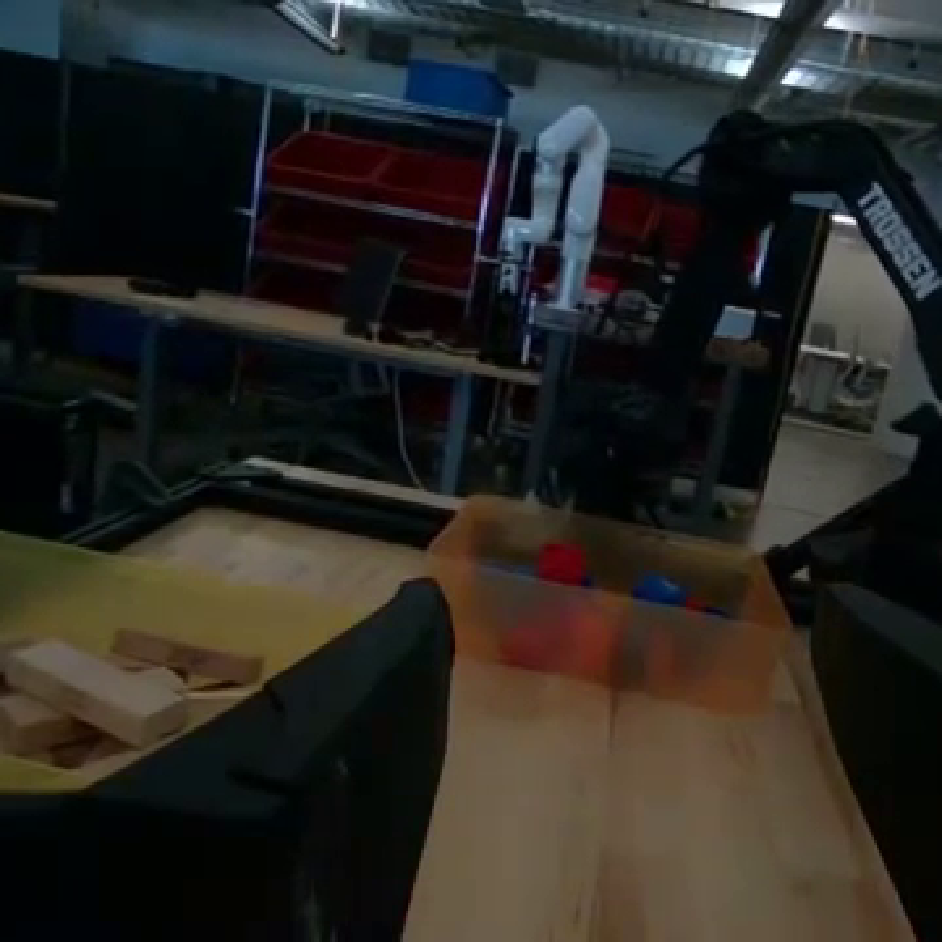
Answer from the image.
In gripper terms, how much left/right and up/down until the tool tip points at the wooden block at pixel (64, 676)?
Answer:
Shift it 229 mm to the left and 150 mm down.
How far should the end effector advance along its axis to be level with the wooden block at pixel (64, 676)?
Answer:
It's 217 mm.
